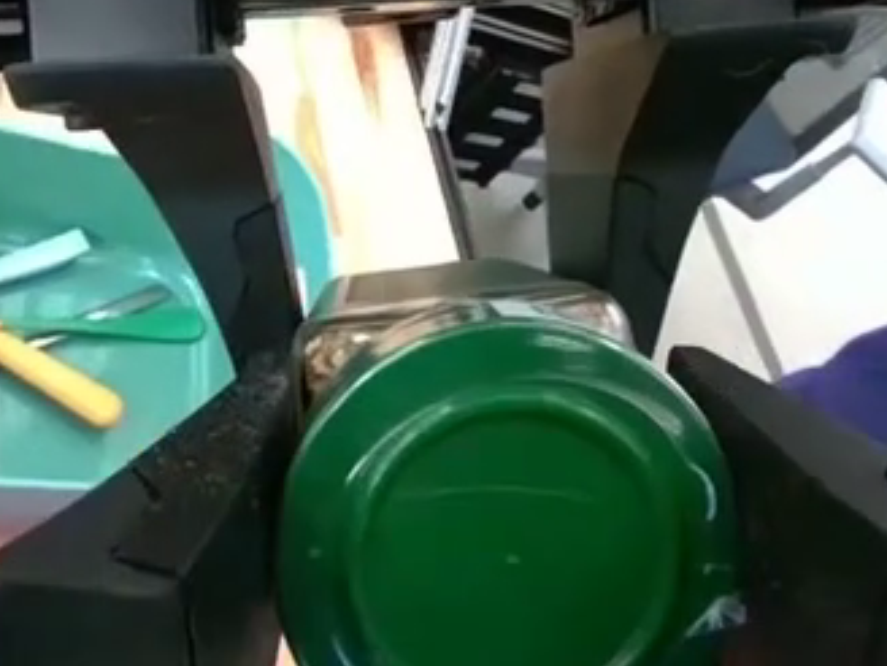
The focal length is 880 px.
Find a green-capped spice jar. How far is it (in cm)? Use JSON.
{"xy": [509, 523], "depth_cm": 7.8}
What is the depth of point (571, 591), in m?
0.078
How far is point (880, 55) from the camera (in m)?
1.521
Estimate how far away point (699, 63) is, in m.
0.117
